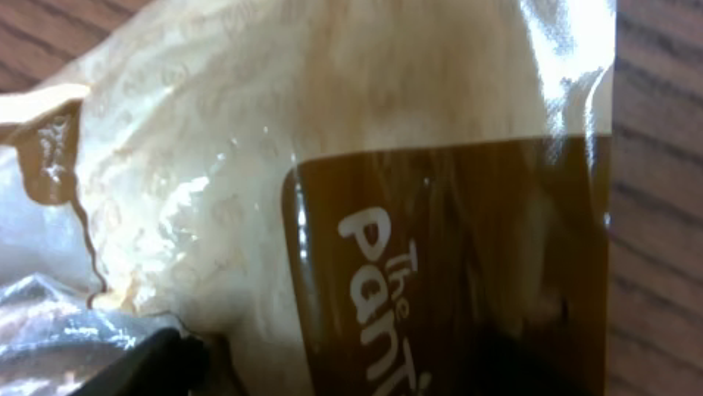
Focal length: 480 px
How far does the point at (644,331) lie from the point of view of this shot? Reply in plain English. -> The point at (644,331) sits 9.4 cm from the camera.
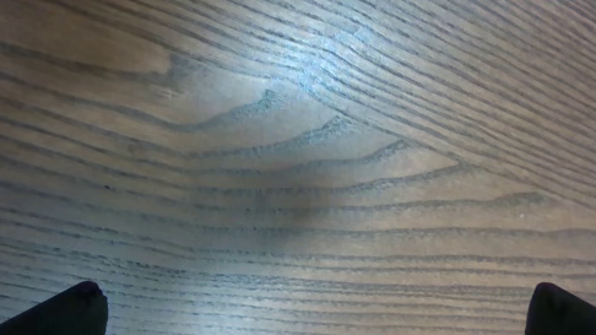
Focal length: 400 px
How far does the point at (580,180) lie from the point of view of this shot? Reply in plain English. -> The point at (580,180) sits 20.1 cm from the camera.
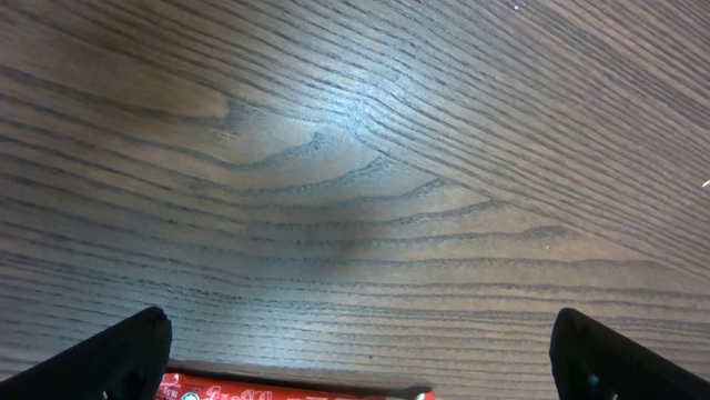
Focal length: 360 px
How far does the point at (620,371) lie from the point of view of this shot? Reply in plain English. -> The point at (620,371) sits 6.9 cm from the camera.
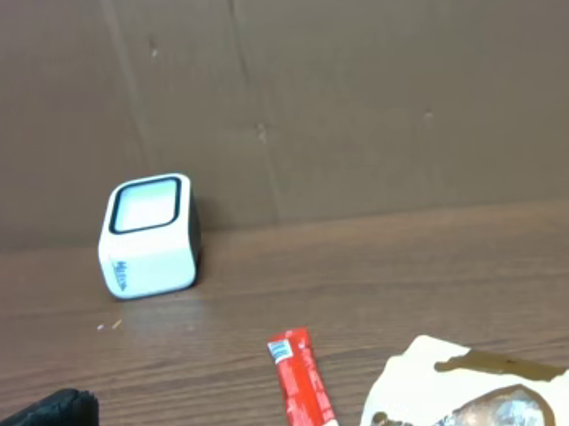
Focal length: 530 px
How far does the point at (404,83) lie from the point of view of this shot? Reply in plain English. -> The point at (404,83) sits 56.9 cm from the camera.
